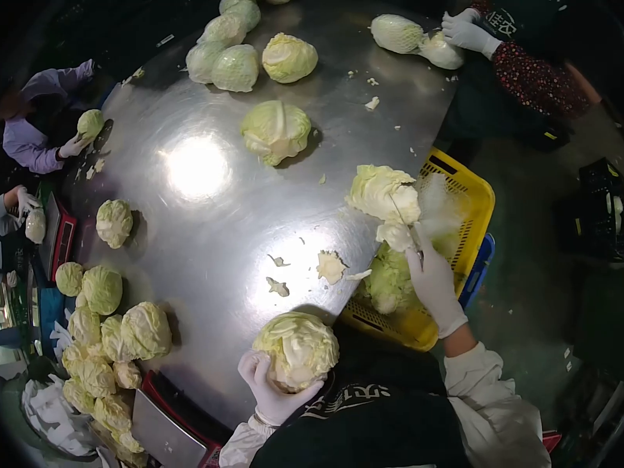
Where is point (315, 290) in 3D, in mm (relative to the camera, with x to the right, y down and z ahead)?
(6, 107, 448)

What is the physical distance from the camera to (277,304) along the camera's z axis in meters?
0.458

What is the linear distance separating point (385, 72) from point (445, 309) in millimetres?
580

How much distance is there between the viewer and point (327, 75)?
531 millimetres

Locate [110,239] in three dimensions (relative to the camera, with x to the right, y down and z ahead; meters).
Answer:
(-0.562, 0.012, 0.491)

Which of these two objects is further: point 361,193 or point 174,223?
point 174,223

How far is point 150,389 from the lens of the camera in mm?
445

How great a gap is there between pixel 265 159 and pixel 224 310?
32.7cm

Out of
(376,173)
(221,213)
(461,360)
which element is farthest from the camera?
(221,213)

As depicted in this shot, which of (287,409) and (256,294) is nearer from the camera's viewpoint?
(287,409)

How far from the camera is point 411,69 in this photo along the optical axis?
50.4 cm

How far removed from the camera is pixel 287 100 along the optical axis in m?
0.532

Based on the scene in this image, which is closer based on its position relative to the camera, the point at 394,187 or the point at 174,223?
the point at 394,187

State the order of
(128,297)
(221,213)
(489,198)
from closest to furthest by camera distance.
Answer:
(221,213), (128,297), (489,198)

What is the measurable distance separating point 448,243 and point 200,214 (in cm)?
77.9

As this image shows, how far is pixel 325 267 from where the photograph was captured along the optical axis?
0.440 meters

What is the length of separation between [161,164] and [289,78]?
1.320 ft

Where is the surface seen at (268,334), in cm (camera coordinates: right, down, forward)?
(-6.7, 14.8, 33.0)

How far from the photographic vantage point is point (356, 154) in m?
0.470

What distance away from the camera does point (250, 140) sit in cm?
41.6

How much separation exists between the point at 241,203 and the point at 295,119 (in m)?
0.204

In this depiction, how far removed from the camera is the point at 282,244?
46.7cm

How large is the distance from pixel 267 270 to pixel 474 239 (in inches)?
25.72
